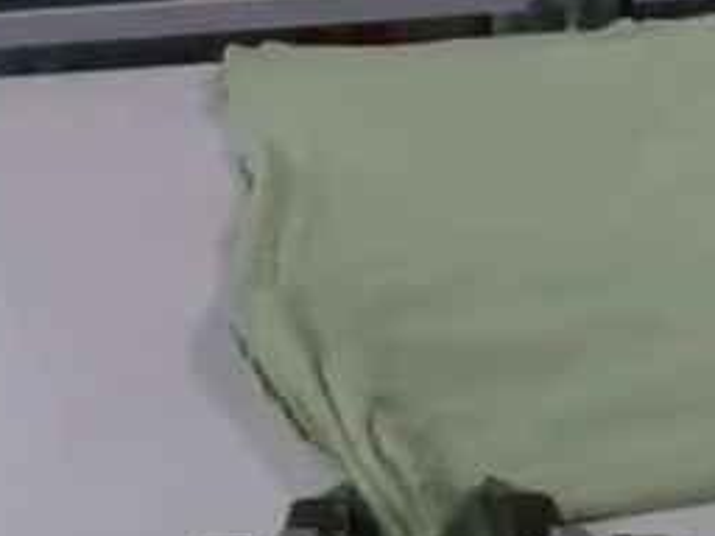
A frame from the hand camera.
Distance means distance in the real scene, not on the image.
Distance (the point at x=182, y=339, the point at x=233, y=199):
5 inches
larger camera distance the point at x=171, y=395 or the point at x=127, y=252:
the point at x=127, y=252
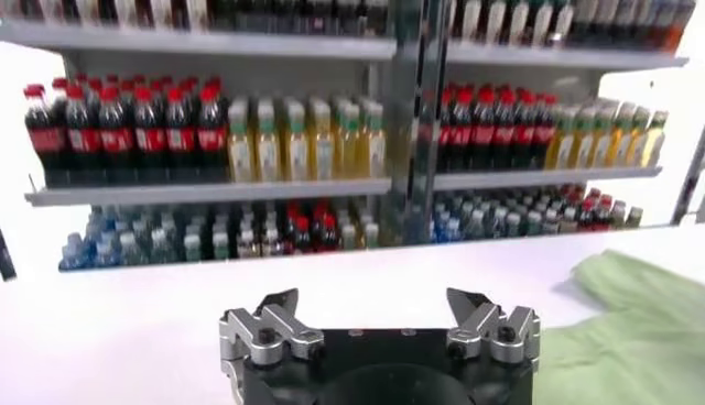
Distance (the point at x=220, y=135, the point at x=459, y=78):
35 inches
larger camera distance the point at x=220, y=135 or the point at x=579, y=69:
the point at x=579, y=69
